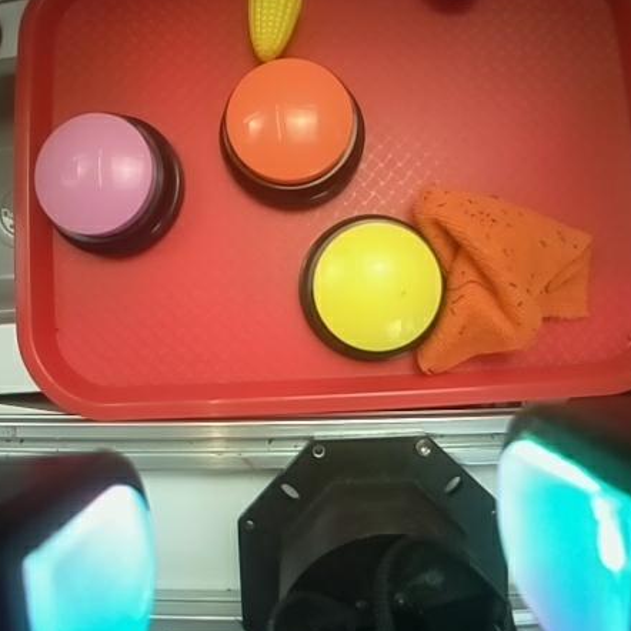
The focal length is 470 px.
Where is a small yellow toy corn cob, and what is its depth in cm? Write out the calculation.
Position in the image: (274, 2)
Edge pixels: (249, 21), (296, 21)
Apparent size = 296 - 249 = 47 px
Actual size ~ 2.8 cm
Distance = focal length * actual size / apparent size = 470 * 2.8 / 47 = 28.0 cm
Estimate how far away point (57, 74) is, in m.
0.291
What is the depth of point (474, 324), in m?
0.260
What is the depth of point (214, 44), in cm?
29.5
